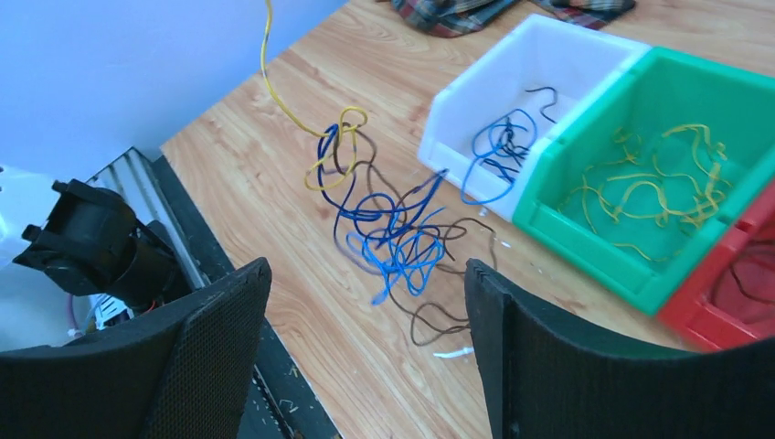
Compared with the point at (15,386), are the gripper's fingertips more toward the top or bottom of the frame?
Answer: top
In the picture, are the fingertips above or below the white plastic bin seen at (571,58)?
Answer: below
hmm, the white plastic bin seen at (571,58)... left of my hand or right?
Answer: right
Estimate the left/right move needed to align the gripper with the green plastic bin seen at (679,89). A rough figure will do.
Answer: 247 millimetres to the right
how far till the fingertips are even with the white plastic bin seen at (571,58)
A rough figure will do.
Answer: 286 millimetres
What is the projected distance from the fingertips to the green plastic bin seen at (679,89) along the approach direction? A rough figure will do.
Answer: 205 millimetres
